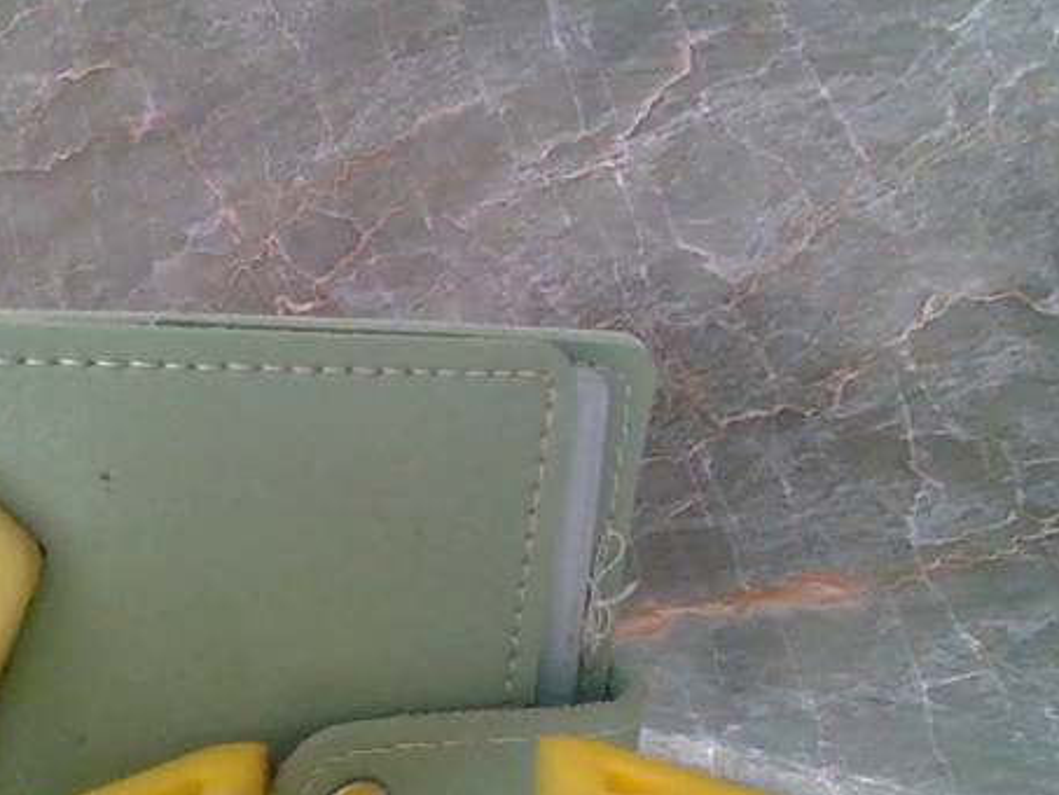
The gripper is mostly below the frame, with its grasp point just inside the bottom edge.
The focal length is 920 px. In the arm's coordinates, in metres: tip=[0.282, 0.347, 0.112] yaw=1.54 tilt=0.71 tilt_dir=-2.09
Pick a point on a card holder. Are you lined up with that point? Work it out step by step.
Card holder: pixel (227, 524)
Spot straight below the gripper: (403, 778)
Offset right in the picture ≈ -0.011 m
Offset up in the picture ≈ 0.027 m
Picture right, in the arm's axes = (cos(yaw), sin(yaw)) = (cos(1.54), sin(1.54)) = (0.031, 1.000)
Picture up, in the arm's axes = (-sin(yaw), cos(yaw)) = (-1.000, 0.031)
Move = offset right × picture right + offset up × picture up = -0.011 × (0.031, 1.000) + 0.027 × (-1.000, 0.031) = (-0.027, -0.010) m
Goal = tip + move = (0.282, 0.347) + (-0.027, -0.010) = (0.255, 0.337) m
Length of the move = √((-0.027)² + (-0.010)²) = 0.029 m
Lined up (within 0.02 m)? 0.029 ≥ 0.02, so no
